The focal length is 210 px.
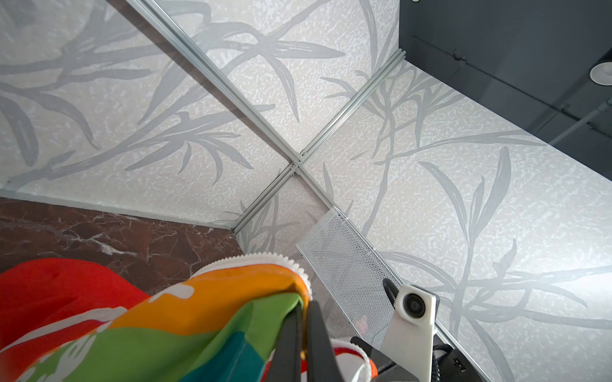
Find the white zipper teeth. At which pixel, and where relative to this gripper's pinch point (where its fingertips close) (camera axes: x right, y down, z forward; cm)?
(265, 257), offset (-2.0, -1.8, 2.0)

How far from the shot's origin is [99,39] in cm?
34.0

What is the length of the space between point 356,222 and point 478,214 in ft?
1.19

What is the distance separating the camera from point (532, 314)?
21.72 inches

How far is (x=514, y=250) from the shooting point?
59.4 centimetres

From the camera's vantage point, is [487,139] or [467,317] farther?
[487,139]

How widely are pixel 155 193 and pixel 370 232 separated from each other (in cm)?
66.6

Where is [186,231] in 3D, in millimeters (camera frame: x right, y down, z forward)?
(-358, 118, 648)

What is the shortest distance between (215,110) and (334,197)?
1.601ft

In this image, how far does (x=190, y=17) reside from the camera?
15.38 inches

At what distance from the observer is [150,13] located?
0.33 meters

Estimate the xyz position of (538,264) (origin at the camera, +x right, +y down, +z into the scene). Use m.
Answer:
(0.621, 0.185, 0.570)

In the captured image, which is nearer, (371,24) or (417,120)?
(371,24)

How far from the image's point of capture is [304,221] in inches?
32.98

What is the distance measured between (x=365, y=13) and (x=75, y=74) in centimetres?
68.6

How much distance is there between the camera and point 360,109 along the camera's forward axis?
2.829ft

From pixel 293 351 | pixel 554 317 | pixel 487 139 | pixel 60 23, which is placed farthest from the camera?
pixel 487 139

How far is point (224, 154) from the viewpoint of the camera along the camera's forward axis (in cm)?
65.0
